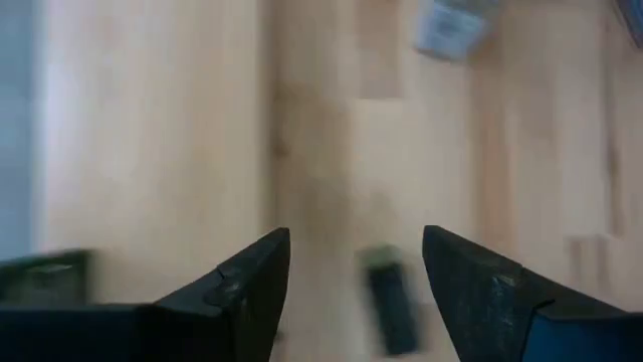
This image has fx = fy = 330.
- What is the distance between the camera and the point at (274, 148)?
- Around 29.4 cm.
- Which is the more faraway one, the point at (248, 272) or the point at (589, 48)?
- The point at (589, 48), it's more distant.
- Range to the point at (324, 135)?
- Looks like 29.0 cm.
- Is the point at (338, 18) more distant from the camera than 50 cm? Answer yes or no.
- No
- Where along the depth axis is the point at (18, 112), counting from the camera?
- 26.9 cm or so.
- Need depth of the point at (271, 314) from the camera.
- Looks like 8.3 cm.
- What's the straight distance from the point at (248, 272) over to the point at (589, 48)?
- Looks like 33.6 cm.
